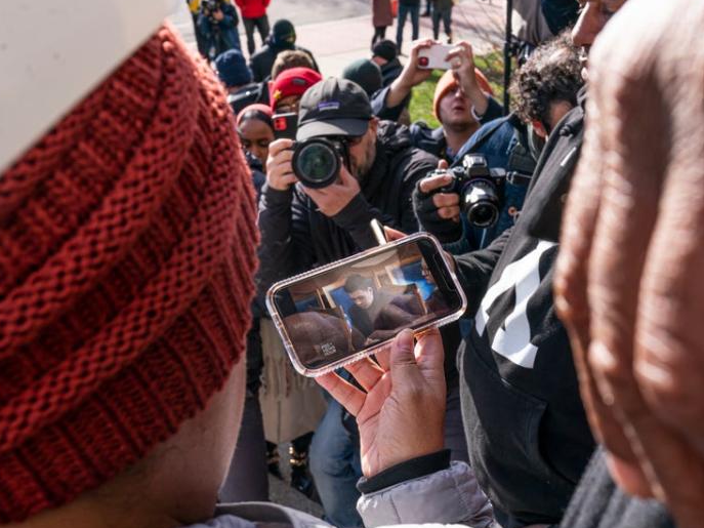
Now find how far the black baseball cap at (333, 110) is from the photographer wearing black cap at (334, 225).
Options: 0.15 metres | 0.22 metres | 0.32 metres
0.32 metres
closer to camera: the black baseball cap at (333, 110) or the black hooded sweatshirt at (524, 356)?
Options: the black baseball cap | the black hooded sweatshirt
the black hooded sweatshirt
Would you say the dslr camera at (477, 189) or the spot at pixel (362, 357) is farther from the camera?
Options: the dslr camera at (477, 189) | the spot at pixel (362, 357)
the dslr camera at (477, 189)
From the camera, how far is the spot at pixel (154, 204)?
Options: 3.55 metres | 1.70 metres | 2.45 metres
1.70 metres
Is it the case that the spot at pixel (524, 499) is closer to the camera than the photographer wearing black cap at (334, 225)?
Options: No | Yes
Yes
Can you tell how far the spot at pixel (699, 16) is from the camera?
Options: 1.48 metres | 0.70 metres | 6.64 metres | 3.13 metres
1.48 metres
